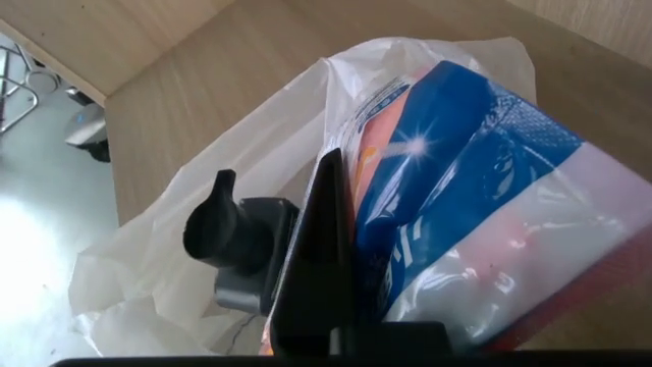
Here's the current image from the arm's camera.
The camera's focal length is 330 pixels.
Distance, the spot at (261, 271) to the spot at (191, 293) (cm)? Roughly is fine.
Around 12 cm, point to point.

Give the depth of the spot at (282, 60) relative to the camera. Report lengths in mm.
About 415 mm from the camera.

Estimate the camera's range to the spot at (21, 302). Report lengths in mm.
Estimated at 1400 mm.

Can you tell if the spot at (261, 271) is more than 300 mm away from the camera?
nope

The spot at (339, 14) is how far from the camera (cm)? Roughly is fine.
42 cm from the camera.

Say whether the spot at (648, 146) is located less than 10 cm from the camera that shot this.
nope

